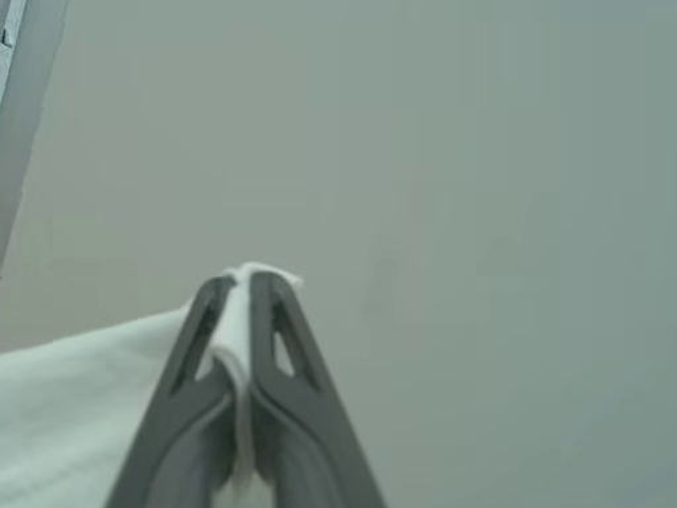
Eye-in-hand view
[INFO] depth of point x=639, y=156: 50 centimetres
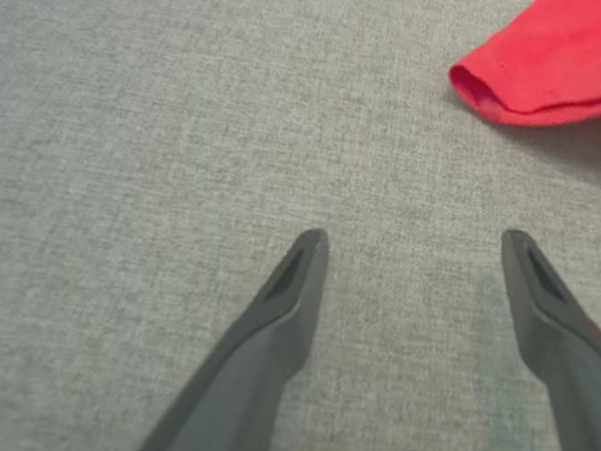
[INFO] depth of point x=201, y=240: 12 centimetres
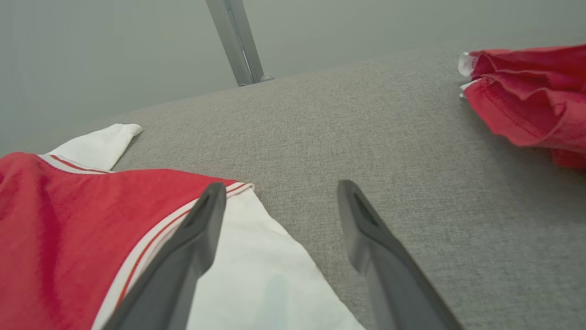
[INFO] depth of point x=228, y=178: 22 centimetres
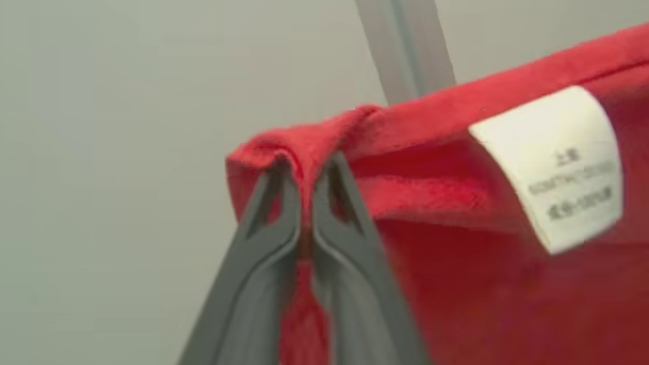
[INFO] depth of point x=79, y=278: 41 centimetres
